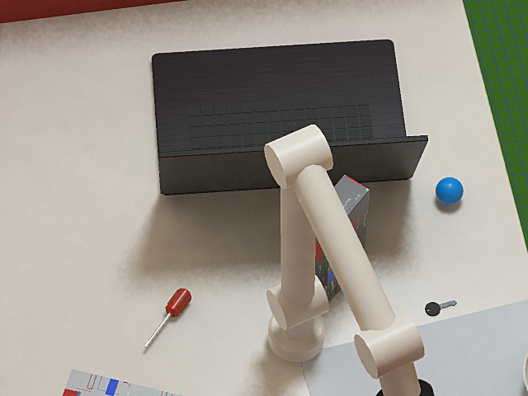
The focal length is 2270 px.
Q1. Find the real distance, not the image one, between the laptop at (276, 108) and the ball at (449, 190).
A1. Roughly 1ft

Q2. From the camera's point of view, is the point at (109, 251) more than 4.8ft away? (Y/N)
A2. Y

Q3. Give me the depth of the key at (437, 308).
A3. Roughly 10ft

Q4. Where along the depth axis is the laptop at (276, 108), counting from the camera?
A4. Roughly 11ft

Q5. Estimate how far from the lens the ball at (449, 190) is.
A5. Roughly 10ft

Q6. depth from camera for the point at (126, 393)
A6. Roughly 10ft

Q7. I want to know how far the screwdriver at (173, 308) is from the camera.
A7. Roughly 10ft

